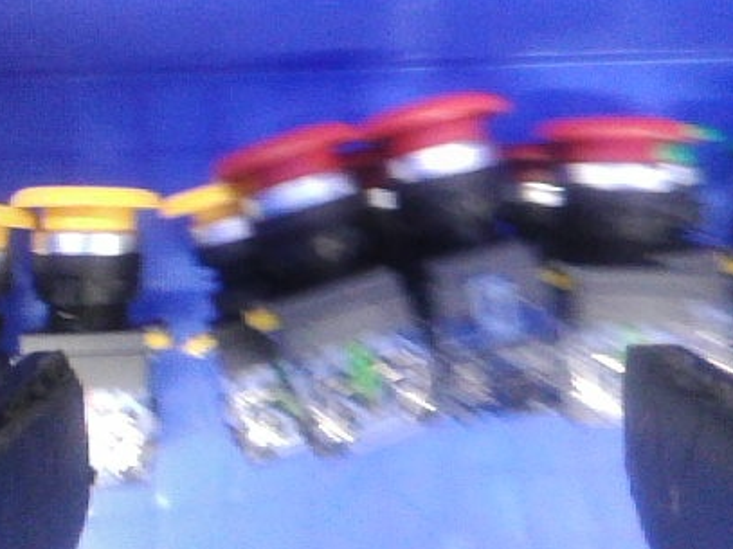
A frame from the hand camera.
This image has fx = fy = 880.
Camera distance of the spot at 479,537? around 27.4 cm
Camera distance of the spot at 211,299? around 24.3 cm
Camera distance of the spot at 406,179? around 21.8 cm
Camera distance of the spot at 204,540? around 26.0 cm
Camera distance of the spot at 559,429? around 27.9 cm
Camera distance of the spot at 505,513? around 27.5 cm
